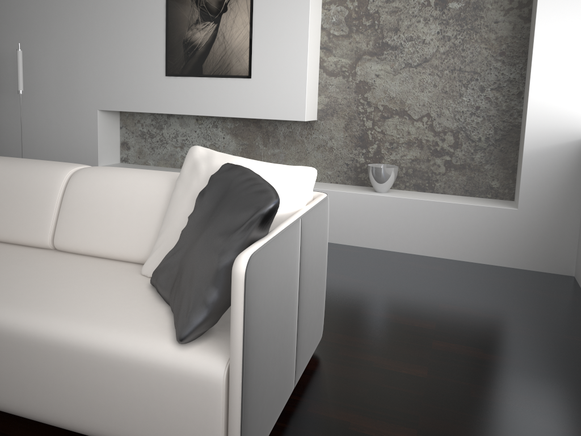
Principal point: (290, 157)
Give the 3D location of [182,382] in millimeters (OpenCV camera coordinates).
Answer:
(-279, 580, 1288)

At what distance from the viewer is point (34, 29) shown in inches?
172

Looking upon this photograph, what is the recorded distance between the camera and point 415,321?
7.87ft

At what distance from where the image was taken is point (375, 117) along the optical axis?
146 inches

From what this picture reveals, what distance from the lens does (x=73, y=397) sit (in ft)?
4.60

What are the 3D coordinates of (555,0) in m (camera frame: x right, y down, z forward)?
(1.59, -0.94, 2.99)

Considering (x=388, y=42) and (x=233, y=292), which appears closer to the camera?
(x=233, y=292)

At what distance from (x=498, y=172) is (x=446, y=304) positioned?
49.0 inches

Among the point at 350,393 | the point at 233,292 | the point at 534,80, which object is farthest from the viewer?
the point at 534,80

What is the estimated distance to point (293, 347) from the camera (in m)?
1.64

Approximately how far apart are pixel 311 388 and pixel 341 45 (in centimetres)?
257

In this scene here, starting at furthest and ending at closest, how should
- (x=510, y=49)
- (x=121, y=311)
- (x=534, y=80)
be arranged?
(x=510, y=49)
(x=534, y=80)
(x=121, y=311)

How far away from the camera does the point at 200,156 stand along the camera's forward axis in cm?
194

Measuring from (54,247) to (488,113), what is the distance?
9.17 feet

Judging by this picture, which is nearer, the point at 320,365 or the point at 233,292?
the point at 233,292

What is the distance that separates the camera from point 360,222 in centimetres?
355

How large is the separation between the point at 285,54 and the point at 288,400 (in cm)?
246

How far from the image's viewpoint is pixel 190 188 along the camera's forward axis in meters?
1.86

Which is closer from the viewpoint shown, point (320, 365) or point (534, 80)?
point (320, 365)

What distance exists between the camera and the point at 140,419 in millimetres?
1340

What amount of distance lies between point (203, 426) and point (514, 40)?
306 cm

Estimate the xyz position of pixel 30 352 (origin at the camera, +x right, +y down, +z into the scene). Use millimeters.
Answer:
(-746, 559, 1433)

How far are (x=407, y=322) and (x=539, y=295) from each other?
0.92 m
